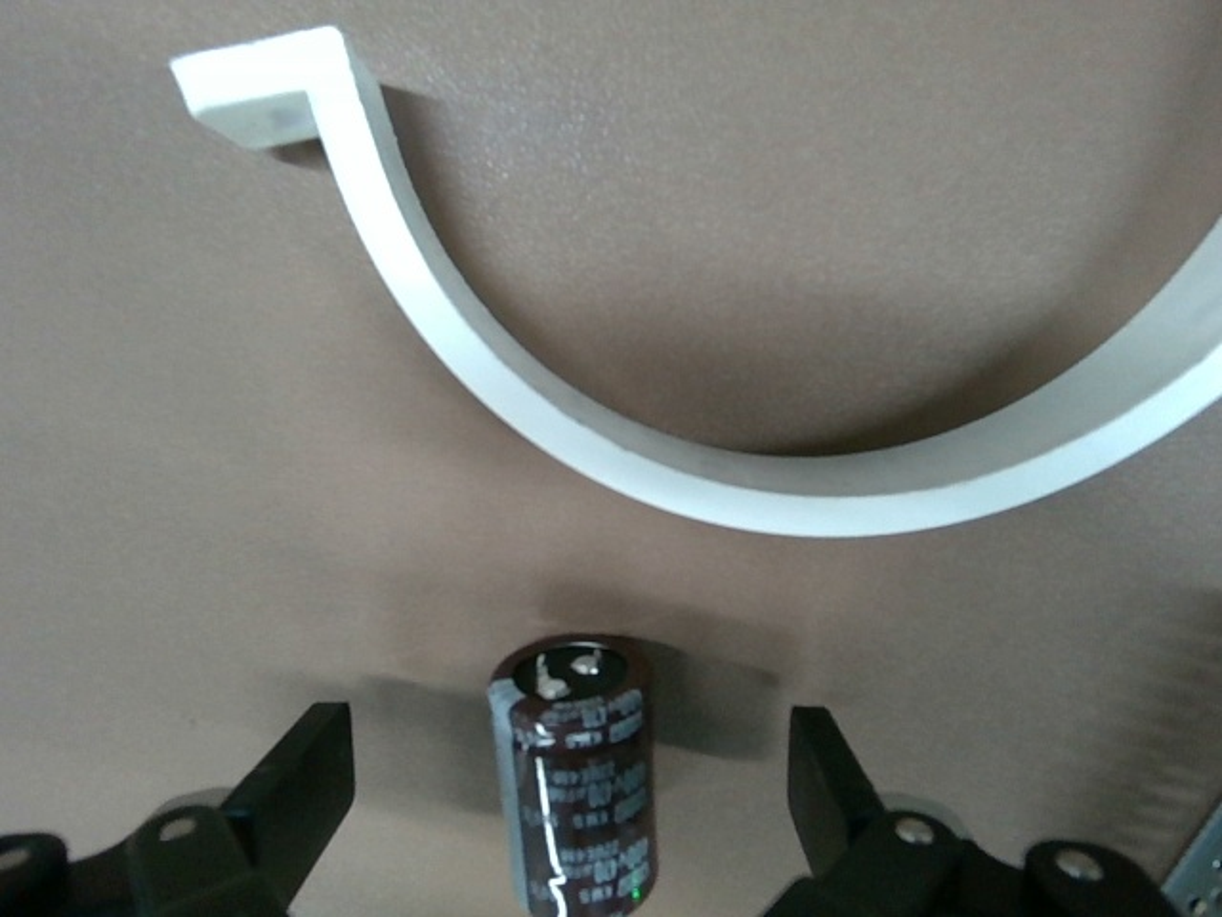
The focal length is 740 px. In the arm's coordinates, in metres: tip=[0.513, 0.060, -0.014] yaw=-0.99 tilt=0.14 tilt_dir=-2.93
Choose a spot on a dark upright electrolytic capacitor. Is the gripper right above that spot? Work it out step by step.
Dark upright electrolytic capacitor: at (573, 765)
Where the gripper would land: (570, 746)
Offset right in the image ≈ 0.004 m
Offset up in the image ≈ 0.018 m (as if seen from straight overhead; perspective puts the point's pixel below the landing spot)
Image right, in the arm's axes = (cos(yaw), sin(yaw)) = (cos(-0.99), sin(-0.99)) = (0.549, -0.836)
Image up, in the arm's axes = (-sin(yaw), cos(yaw)) = (0.836, 0.549)
Move = offset right · image right + offset up · image up = 0.004 · (0.549, -0.836) + 0.018 · (0.836, 0.549) = (0.017, 0.007) m
New position = tip + move = (0.513, 0.060) + (0.017, 0.007) = (0.530, 0.067) m
Distance to move = √(0.017² + 0.007²) = 0.018 m
Lined up (within 0.02 m)? 0.018 < 0.02, so yes
